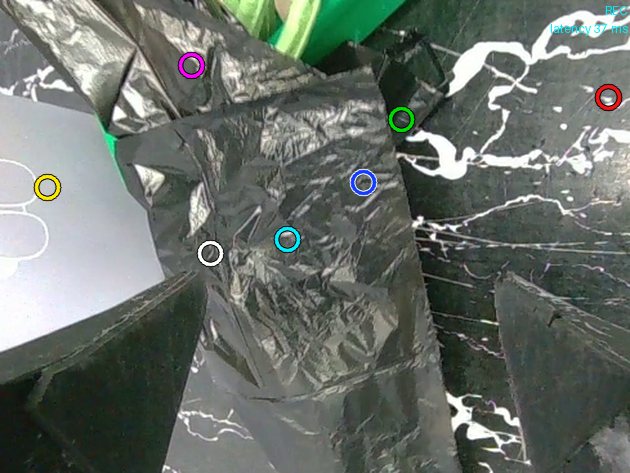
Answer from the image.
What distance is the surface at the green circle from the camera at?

24.5 cm

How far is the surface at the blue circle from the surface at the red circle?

11.0 cm

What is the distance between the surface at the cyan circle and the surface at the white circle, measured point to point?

3.2 cm

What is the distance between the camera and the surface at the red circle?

19.9 cm

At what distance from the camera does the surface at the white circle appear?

20.7 cm

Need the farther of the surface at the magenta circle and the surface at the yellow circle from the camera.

the surface at the yellow circle

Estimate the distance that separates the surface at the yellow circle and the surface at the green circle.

20.3 cm

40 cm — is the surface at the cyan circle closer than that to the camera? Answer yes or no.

yes

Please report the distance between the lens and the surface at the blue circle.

19.9 cm

